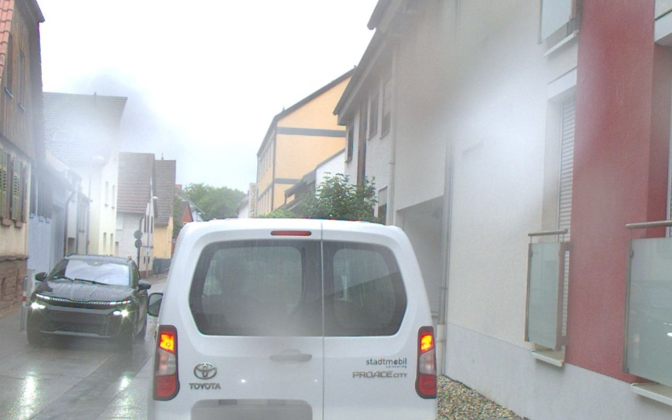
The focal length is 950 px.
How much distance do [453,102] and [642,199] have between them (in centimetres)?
700

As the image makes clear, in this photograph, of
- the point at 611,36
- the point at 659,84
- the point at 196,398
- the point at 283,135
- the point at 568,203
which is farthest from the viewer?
the point at 283,135

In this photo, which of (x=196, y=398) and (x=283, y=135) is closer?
(x=196, y=398)

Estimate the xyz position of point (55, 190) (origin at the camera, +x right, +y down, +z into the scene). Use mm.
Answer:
(-11077, -728, 37741)

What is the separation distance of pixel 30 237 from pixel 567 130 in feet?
79.8

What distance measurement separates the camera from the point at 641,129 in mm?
7151

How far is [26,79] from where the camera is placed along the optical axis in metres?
25.3

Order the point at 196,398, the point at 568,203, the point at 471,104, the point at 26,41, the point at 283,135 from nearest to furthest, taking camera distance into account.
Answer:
1. the point at 196,398
2. the point at 568,203
3. the point at 471,104
4. the point at 26,41
5. the point at 283,135

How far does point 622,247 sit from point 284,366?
10.9 feet

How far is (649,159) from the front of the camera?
6.99 metres

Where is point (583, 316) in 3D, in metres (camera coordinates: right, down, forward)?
(2.16, 0.88, 8.20)

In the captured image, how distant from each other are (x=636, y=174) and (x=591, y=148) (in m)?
1.00

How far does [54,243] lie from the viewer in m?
40.4

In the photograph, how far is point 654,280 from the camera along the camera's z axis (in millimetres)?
6741

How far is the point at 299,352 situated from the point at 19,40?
20.4 metres

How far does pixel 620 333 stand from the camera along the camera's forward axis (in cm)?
731

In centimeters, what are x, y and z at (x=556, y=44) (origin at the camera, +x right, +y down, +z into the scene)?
(220, -157, 949)

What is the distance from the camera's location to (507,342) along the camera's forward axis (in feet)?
35.0

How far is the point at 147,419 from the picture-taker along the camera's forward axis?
520 centimetres

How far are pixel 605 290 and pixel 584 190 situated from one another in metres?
0.97

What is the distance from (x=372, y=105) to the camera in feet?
83.2

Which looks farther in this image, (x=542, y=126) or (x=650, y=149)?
(x=542, y=126)

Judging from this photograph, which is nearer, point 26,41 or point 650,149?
point 650,149
